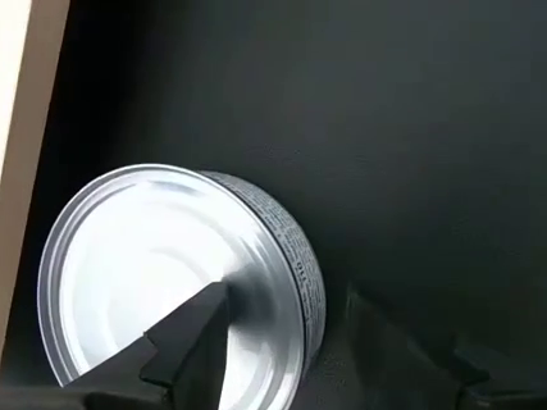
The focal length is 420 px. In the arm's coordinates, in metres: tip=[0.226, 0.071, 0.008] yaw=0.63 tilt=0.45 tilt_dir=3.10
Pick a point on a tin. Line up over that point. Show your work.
Tin: at (164, 229)
Where the gripper would land: (285, 306)
Error right in the image ≈ -0.033 m
Error up in the image ≈ 0.019 m
Image right, in the arm's axes = (cos(yaw), sin(yaw)) = (cos(0.63), sin(0.63)) = (0.808, 0.589)
Image up, in the arm's axes = (-sin(yaw), cos(yaw)) = (-0.589, 0.808)
Move = error right × image right + error up × image up = -0.033 × (0.808, 0.589) + 0.019 × (-0.589, 0.808) = (-0.038, -0.004) m
Goal = tip + move = (0.226, 0.071) + (-0.038, -0.004) = (0.188, 0.067) m
Length of the move = √((-0.038)² + (-0.004)²) = 0.038 m
Lined up already (within 0.02 m)? 0.038 ≥ 0.02, so no
